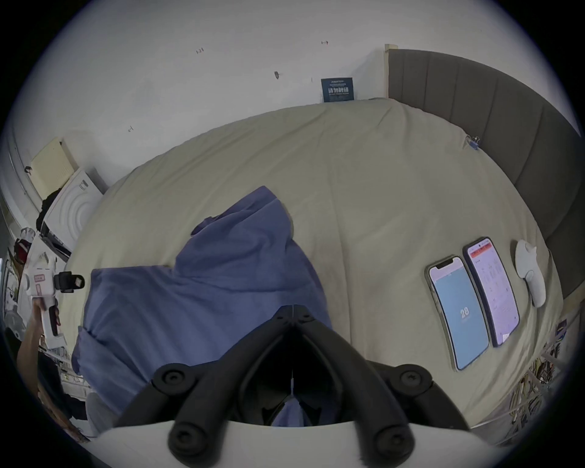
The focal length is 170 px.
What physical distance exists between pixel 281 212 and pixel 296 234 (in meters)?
0.044

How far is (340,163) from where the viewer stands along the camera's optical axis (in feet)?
1.090

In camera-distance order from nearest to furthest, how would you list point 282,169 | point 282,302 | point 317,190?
1. point 282,302
2. point 317,190
3. point 282,169

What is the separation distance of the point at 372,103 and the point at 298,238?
75.7 centimetres

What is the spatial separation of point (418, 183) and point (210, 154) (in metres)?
0.590

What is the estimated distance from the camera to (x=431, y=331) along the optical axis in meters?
0.140

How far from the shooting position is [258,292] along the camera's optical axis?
20.8 cm

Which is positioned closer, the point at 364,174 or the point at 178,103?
the point at 364,174

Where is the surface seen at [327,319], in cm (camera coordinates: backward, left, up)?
(-17.6, -3.9, -9.5)

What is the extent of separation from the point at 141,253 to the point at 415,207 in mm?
548

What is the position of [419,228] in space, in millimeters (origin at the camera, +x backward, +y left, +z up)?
(-220, -194, 9)

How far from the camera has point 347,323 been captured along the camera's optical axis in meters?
0.172

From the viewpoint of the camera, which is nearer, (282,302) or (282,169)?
(282,302)

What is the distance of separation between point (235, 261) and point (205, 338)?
119mm

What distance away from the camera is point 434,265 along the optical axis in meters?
0.183

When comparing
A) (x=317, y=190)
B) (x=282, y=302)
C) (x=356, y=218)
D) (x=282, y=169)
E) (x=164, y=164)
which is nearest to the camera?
(x=282, y=302)

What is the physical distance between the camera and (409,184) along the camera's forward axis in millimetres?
269

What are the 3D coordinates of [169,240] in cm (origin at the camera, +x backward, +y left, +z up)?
(-29.1, 24.7, -1.3)

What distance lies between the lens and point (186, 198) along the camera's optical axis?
36.3cm

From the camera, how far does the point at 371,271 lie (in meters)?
0.202

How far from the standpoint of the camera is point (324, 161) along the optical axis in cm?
34.5

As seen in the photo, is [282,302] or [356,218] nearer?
[282,302]

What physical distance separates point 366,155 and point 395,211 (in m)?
0.164
